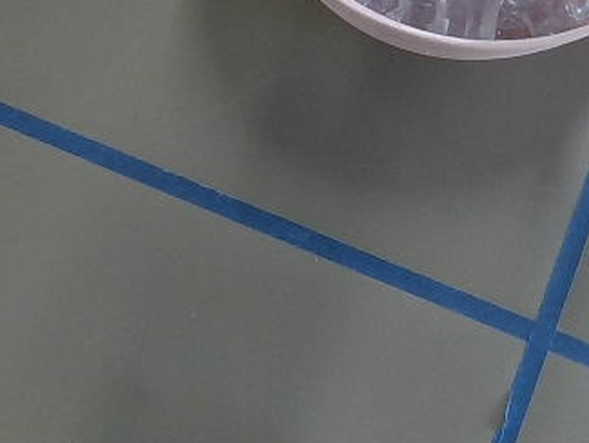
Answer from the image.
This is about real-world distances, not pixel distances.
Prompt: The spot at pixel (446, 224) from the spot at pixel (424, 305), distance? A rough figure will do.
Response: about 39 millimetres

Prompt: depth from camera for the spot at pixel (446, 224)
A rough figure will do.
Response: about 389 millimetres

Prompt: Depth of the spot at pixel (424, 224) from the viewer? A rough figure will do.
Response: about 389 millimetres

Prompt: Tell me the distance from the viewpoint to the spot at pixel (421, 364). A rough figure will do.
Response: about 383 millimetres

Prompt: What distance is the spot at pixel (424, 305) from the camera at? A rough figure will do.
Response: about 385 millimetres

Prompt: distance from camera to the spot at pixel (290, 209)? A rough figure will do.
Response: about 391 millimetres

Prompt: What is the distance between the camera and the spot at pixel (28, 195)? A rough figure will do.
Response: about 393 millimetres

